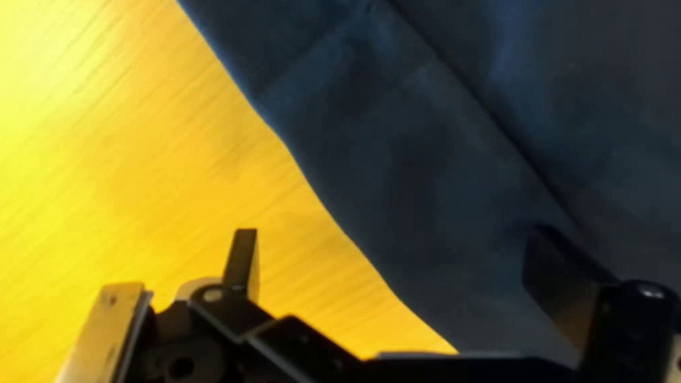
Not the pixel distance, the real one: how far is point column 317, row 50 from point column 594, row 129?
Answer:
around 91 mm
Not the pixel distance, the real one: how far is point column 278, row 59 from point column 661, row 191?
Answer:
around 131 mm
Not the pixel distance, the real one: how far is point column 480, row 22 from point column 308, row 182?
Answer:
around 77 mm
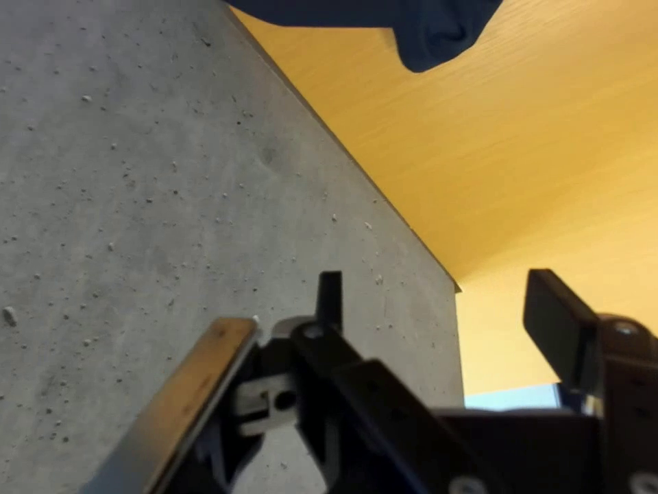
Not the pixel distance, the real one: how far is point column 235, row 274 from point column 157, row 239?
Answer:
around 69 mm
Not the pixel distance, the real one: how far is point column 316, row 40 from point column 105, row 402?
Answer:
around 365 mm
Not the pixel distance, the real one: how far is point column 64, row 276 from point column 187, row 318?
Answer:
around 81 mm
